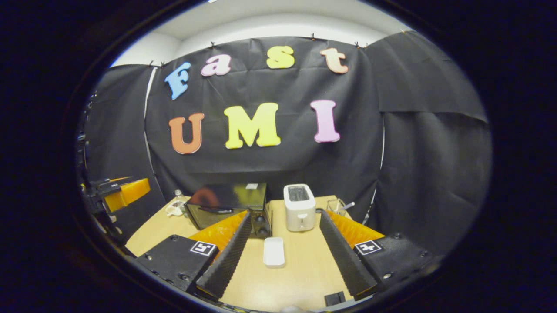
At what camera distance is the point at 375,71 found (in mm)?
638

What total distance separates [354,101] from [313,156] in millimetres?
539

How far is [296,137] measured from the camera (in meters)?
0.85

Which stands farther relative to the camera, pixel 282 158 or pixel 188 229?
pixel 282 158

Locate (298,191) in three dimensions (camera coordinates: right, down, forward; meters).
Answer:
(0.083, 0.165, 0.625)

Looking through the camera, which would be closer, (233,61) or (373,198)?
(233,61)

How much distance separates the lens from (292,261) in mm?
369

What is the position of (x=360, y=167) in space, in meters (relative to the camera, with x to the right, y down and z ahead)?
(0.567, 0.063, 0.868)

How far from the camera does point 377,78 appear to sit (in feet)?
2.13

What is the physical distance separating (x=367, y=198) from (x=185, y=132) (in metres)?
1.52

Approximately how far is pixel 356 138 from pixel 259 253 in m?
0.93

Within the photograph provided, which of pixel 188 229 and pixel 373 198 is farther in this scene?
pixel 373 198

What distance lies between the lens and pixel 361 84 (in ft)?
2.42

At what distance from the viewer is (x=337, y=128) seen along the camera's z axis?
826 millimetres

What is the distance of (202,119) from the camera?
80.3cm

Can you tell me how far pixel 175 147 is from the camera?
0.83 metres

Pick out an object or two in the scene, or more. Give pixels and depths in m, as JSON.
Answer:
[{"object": "white tray", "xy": [274, 252], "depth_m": 0.407}]

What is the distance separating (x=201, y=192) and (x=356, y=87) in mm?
1198
